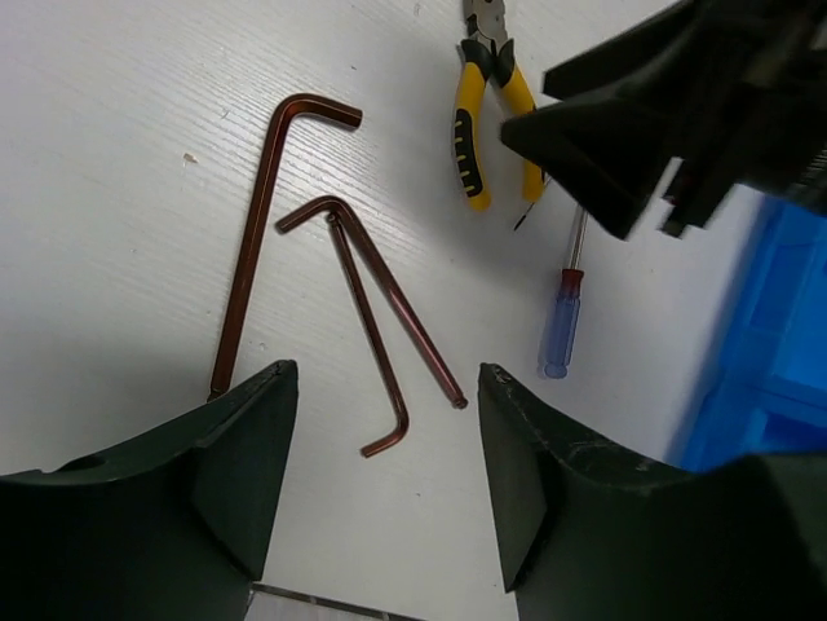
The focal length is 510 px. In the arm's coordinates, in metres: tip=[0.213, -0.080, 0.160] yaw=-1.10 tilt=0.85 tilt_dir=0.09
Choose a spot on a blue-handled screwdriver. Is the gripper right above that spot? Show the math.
Blue-handled screwdriver: pixel (562, 322)
Going straight down, the gripper lands at: (292, 316)
Gap right in the image ≈ 0.177 m
Gap up in the image ≈ -0.011 m
Image right, in the arm's axes = (cos(yaw), sin(yaw)) = (cos(-1.10), sin(-1.10)) = (0.454, -0.891)
Image up, in the arm's axes = (-sin(yaw), cos(yaw)) = (0.891, 0.454)
Move = gap right × image right + gap up × image up = 0.177 × (0.454, -0.891) + (-0.011) × (0.891, 0.454) = (0.071, -0.163) m
New position = tip + move = (0.213, -0.080) + (0.071, -0.163) = (0.284, -0.243) m
Length of the move = √(0.071² + (-0.163)²) = 0.178 m
Lined up (within 0.02 m)? 0.178 ≥ 0.02, so no
